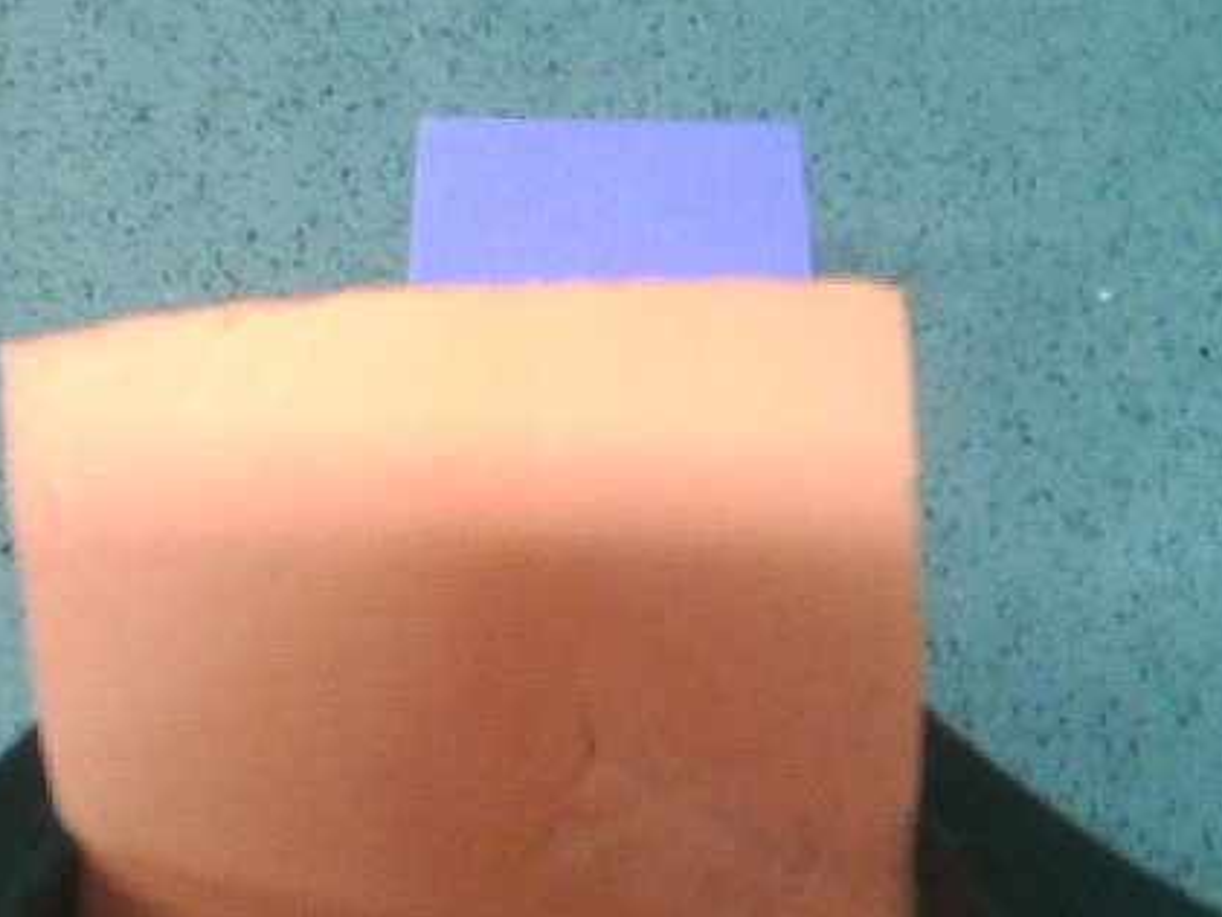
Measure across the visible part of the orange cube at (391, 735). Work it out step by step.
True size ≈ 5.3 cm
Edges: (41, 741), (921, 726)
Size in pixels = √((921 - 41)² + (741 - 726)²) = 880 px
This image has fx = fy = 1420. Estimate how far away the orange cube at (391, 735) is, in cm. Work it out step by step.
Distance = focal length · true size / size in pixels = 1420 · 5.3 / 880 = 8.6 cm
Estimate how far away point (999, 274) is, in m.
0.282
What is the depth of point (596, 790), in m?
0.085
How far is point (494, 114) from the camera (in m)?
0.305
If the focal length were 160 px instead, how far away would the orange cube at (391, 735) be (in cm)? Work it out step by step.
Distance = focal length · true size / size in pixels = 160 · 5.3 / 880 = 1.0 cm
